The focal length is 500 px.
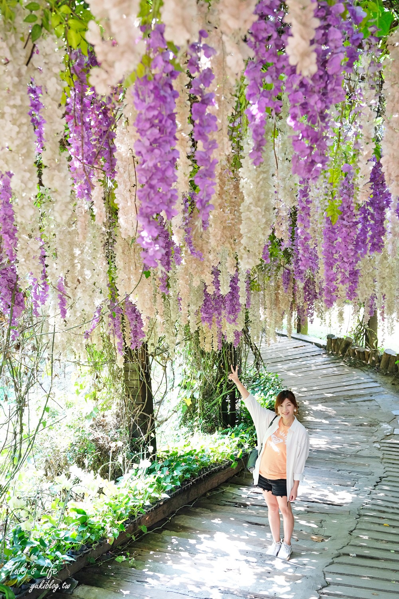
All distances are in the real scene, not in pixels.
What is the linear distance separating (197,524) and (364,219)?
259 centimetres

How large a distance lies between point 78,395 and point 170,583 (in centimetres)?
251

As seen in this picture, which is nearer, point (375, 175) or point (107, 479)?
point (375, 175)

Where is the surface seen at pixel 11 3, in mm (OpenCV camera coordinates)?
(-398, -626, 1053)

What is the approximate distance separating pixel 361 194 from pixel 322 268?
3.43 ft

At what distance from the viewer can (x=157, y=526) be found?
3.62 meters

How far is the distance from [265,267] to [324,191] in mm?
2023

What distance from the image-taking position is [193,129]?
1152mm

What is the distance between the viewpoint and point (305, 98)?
1077mm

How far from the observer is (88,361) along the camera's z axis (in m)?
3.30

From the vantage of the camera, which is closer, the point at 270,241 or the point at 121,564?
the point at 121,564

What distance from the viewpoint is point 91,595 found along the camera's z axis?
2.63 metres

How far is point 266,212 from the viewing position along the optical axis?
55.6 inches

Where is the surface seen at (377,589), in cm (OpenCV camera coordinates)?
(95, 155, 265)

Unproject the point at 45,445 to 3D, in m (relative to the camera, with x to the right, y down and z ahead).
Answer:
(-1.34, 1.27, 4.34)

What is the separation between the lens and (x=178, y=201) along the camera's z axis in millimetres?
1729

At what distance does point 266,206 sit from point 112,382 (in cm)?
333

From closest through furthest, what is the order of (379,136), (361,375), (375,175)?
1. (375,175)
2. (379,136)
3. (361,375)

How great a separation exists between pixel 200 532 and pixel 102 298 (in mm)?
1917

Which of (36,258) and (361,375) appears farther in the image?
(361,375)

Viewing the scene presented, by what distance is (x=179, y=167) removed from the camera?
1299 millimetres

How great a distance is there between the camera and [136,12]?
2.19ft

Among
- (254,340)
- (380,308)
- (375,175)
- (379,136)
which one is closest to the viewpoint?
(375,175)
